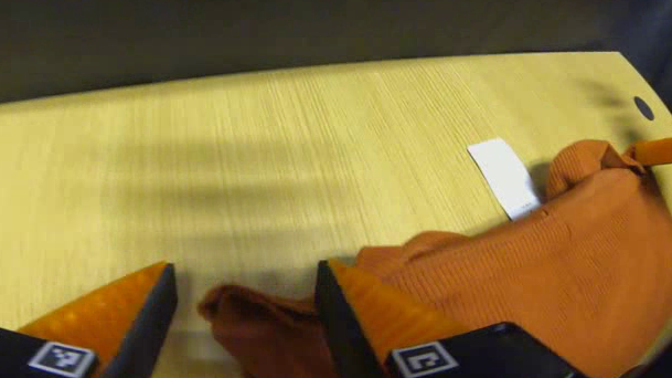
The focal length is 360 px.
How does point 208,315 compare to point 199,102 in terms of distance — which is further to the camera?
point 199,102

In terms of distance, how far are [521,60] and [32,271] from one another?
570 millimetres

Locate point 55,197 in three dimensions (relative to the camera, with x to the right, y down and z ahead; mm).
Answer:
(-202, 18, 201)

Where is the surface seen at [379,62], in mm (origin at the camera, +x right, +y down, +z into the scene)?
(48, -141, 334)

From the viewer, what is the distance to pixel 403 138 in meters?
0.298

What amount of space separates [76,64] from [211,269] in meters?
0.200

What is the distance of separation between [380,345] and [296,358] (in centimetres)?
10.5

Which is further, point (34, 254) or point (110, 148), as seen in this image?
point (110, 148)

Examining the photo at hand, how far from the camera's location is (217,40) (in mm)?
226

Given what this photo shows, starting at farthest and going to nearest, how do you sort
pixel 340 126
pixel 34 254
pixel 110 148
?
1. pixel 340 126
2. pixel 110 148
3. pixel 34 254

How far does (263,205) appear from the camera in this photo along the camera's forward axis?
241 mm

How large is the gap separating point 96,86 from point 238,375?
27.2 centimetres

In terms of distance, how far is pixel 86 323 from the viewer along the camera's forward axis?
9.4 cm

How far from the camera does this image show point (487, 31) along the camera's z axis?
0.313 meters

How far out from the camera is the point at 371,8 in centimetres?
23.9

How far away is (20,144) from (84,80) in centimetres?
8.9

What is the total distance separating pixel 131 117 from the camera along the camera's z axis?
0.815ft

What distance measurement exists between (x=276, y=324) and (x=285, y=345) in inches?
0.62

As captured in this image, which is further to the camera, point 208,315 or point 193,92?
point 193,92

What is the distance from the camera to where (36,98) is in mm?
221

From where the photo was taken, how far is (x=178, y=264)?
0.207m

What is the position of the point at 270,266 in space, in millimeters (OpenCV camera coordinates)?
(-39, 58, 220)

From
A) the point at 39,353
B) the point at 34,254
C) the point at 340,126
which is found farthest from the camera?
the point at 340,126
